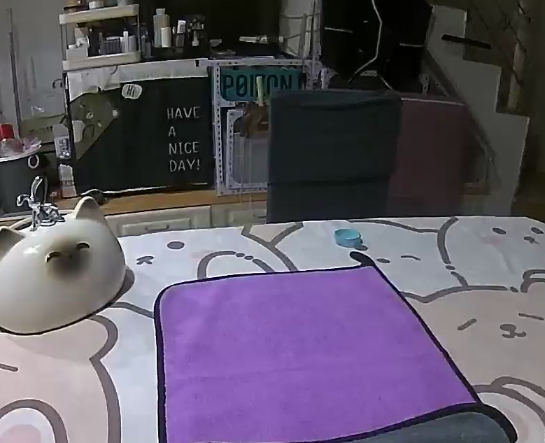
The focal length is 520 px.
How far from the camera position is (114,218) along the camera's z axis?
2.24m

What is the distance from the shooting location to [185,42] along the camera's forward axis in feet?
7.03

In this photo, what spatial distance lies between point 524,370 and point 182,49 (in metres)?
1.99

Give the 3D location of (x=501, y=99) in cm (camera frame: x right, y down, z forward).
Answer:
(115.3, -68.4, 247.0)

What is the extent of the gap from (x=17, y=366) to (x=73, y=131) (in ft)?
6.12

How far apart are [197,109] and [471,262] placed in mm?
1719

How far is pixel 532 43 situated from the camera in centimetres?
249.7

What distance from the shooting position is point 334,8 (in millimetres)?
2058

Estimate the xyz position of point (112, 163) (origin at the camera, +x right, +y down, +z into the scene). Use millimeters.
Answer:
(-701, -280, 2255)

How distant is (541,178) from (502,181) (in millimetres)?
613

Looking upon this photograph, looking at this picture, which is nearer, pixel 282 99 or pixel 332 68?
pixel 282 99

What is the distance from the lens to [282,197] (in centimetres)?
145.7

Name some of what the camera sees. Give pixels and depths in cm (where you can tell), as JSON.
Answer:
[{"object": "purple microfibre towel", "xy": [298, 362], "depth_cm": 49.9}, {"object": "small blue ring", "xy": [348, 237]}]

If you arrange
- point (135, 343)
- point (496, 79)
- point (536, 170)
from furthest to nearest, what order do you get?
1. point (536, 170)
2. point (496, 79)
3. point (135, 343)

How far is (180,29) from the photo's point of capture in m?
2.11

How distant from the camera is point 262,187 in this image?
238.7cm

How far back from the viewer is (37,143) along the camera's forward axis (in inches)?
85.98

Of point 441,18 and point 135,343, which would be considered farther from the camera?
point 441,18
